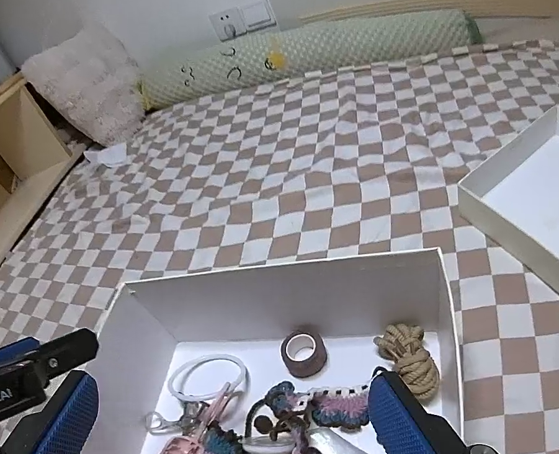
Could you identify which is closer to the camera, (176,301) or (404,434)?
(404,434)

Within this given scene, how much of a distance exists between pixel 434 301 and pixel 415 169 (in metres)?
0.247

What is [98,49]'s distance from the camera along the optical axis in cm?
89.7

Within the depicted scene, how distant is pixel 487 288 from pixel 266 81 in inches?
29.11

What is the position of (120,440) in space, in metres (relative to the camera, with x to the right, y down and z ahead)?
(-0.156, 0.212, 0.316)

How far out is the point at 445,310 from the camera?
26.9 centimetres

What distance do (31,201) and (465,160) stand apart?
3.055 feet

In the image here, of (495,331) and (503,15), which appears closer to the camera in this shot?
(495,331)

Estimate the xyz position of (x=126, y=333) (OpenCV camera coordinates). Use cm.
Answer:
(-15.6, 10.8, 36.0)

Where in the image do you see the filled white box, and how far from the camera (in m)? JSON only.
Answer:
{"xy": [281, 280], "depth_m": 0.330}

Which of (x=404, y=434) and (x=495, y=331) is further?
(x=495, y=331)

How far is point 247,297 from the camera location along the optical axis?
1.160 feet

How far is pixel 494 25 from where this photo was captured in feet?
2.658

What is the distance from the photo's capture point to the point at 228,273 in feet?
1.096

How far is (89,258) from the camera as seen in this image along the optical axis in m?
0.604

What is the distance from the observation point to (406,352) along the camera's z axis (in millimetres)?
305

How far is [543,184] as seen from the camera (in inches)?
16.68

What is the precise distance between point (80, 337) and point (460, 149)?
54.3 cm
